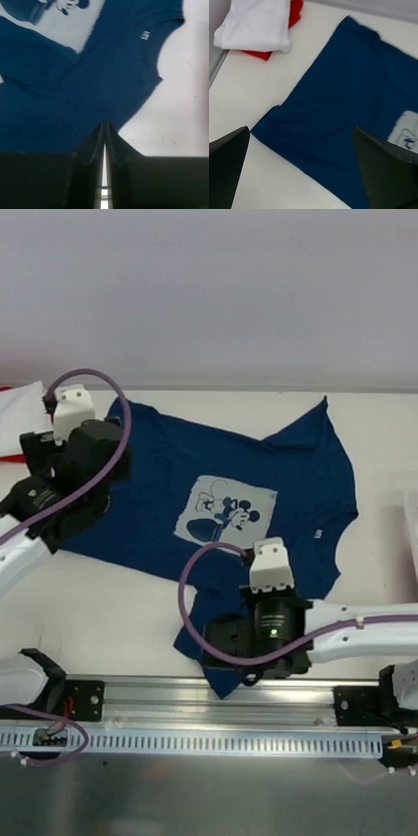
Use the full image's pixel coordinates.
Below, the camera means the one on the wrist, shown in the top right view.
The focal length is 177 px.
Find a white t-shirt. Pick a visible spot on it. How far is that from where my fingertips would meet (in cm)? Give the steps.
Where the fingertips would meet: pixel (295, 129), depth: about 14.9 cm
White t-shirt: pixel (253, 24), depth: about 44.7 cm
Forward = object depth - fingertip depth = 44.7 - 14.9 = 29.8 cm
Right of the fingertips: about -10.7 cm
Down from the fingertips: about -23.0 cm
Total distance = sqrt(forward^2 + right^2 + down^2) = sqrt(29.8^2 + (-10.7)^2 + (-23.0)^2) = 39.1 cm
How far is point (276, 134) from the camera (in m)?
0.432
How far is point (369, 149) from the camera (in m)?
0.111
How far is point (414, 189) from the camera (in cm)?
6.6
